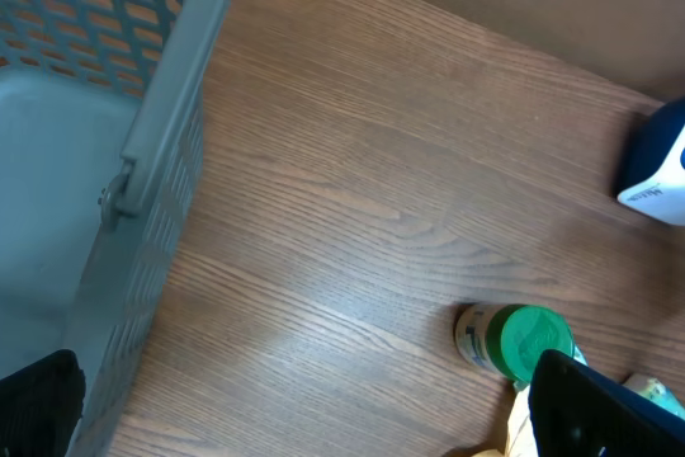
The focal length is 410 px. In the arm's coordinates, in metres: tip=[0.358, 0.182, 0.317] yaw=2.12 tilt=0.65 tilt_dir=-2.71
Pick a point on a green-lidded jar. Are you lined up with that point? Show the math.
Green-lidded jar: pixel (505, 334)
Spot straight below the gripper: (256, 323)
Error right in the image ≈ 0.173 m
Error up in the image ≈ -0.003 m
Image right, in the arm's axes = (cos(yaw), sin(yaw)) = (cos(2.12), sin(2.12)) = (-0.522, 0.853)
Image up, in the arm's axes = (-sin(yaw), cos(yaw)) = (-0.853, -0.522)
Move = error right × image right + error up × image up = 0.173 × (-0.522, 0.853) + (-0.003) × (-0.853, -0.522) = (-0.088, 0.149) m
New position = tip + move = (0.358, 0.182) + (-0.088, 0.149) = (0.270, 0.331) m
Distance to move = √((-0.088)² + 0.149²) = 0.173 m
Lined up (within 0.02 m)? 0.173 ≥ 0.02, so no
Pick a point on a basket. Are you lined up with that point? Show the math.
Basket: pixel (39, 150)
Spot straight below the gripper: (256, 323)
Error right in the image ≈ -0.222 m
Error up in the image ≈ 0.170 m
Image right, in the arm's axes = (cos(yaw), sin(yaw)) = (cos(2.12), sin(2.12)) = (-0.522, 0.853)
Image up, in the arm's axes = (-sin(yaw), cos(yaw)) = (-0.853, -0.522)
Move = error right × image right + error up × image up = -0.222 × (-0.522, 0.853) + 0.170 × (-0.853, -0.522) = (-0.029, -0.278) m
New position = tip + move = (0.358, 0.182) + (-0.029, -0.278) = (0.329, -0.096) m
Distance to move = √((-0.029)² + (-0.278)²) = 0.280 m
Lined up (within 0.02 m)? 0.280 ≥ 0.02, so no
